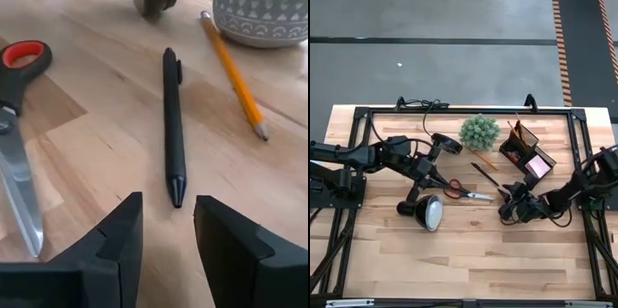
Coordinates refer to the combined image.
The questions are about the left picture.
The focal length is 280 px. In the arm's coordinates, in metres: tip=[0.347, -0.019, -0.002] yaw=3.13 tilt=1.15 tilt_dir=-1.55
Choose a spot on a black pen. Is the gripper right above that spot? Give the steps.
Black pen: pixel (172, 128)
Where the gripper would land: (173, 218)
Error right in the picture ≈ 0.002 m
Error up in the picture ≈ 0.052 m
Picture right, in the arm's axes = (cos(yaw), sin(yaw)) = (cos(3.13), sin(3.13)) = (-1.000, 0.012)
Picture up, in the arm's axes = (-sin(yaw), cos(yaw)) = (-0.012, -1.000)
Move = error right × picture right + error up × picture up = 0.002 × (-1.000, 0.012) + 0.052 × (-0.012, -1.000) = (-0.003, -0.052) m
Goal = tip + move = (0.347, -0.019) + (-0.003, -0.052) = (0.344, -0.071) m
Length of the move = √((-0.003)² + (-0.052)²) = 0.052 m
Lined up (within 0.02 m)? 0.052 ≥ 0.02, so no
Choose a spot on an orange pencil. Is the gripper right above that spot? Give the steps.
Orange pencil: pixel (234, 77)
Where the gripper would land: (173, 218)
Error right in the picture ≈ 0.050 m
Error up in the picture ≈ 0.111 m
Picture right, in the arm's axes = (cos(yaw), sin(yaw)) = (cos(3.13), sin(3.13)) = (-1.000, 0.012)
Picture up, in the arm's axes = (-sin(yaw), cos(yaw)) = (-0.012, -1.000)
Move = error right × picture right + error up × picture up = 0.050 × (-1.000, 0.012) + 0.111 × (-0.012, -1.000) = (-0.051, -0.110) m
Goal = tip + move = (0.347, -0.019) + (-0.051, -0.110) = (0.296, -0.129) m
Length of the move = √((-0.051)² + (-0.110)²) = 0.121 m
Lined up (within 0.02 m)? 0.121 ≥ 0.02, so no
